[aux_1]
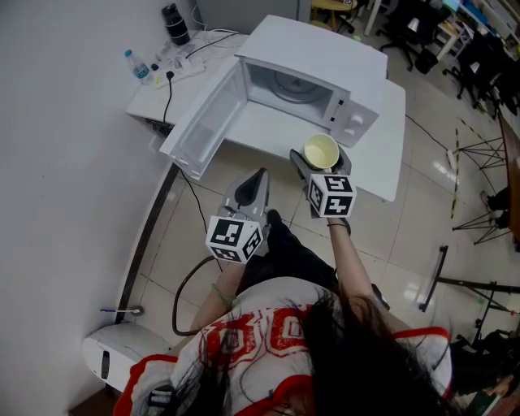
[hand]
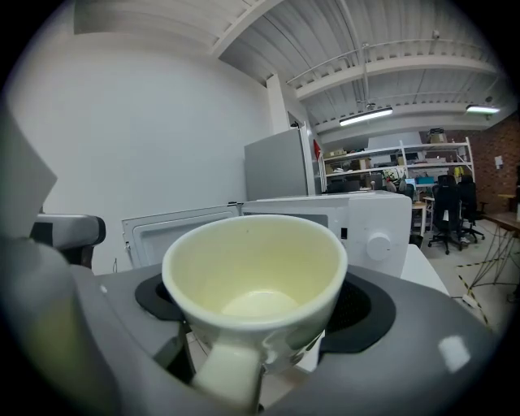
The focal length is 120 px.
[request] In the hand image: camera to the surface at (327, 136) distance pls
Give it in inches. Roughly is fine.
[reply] The surface at (327, 136) lies at roughly 119 in from the camera.
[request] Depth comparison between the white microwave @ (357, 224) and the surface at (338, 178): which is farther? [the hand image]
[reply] Given the white microwave @ (357, 224) and the surface at (338, 178), the farther one from the lens is the surface at (338, 178).
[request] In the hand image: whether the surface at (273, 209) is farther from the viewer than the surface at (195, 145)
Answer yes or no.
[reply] No
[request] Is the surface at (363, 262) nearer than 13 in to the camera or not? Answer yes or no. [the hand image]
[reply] Yes
